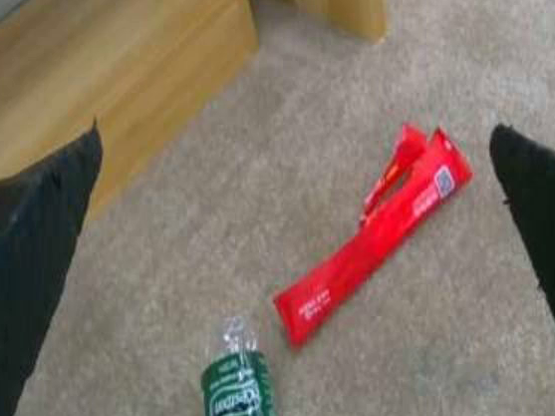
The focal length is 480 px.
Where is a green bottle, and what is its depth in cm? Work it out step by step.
Pixel: (237, 386)
Edge pixels: (204, 392), (271, 387)
Size in pixels = √((271 − 204)² + (392 − 387)²) = 67 px
Actual size ≈ 5.6 cm
Depth = focal length × actual size / size in pixels = 480 × 5.6 / 67 = 40.1 cm
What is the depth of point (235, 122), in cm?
65.3
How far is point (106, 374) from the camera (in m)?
0.495
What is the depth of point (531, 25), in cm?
58.8
